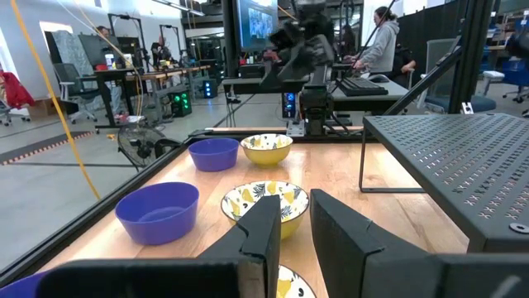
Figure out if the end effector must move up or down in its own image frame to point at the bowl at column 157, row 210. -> The gripper should go down.
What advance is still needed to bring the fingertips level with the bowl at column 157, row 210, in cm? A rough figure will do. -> Estimated 29 centimeters.
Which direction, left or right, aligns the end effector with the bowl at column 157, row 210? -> Left, no doubt.
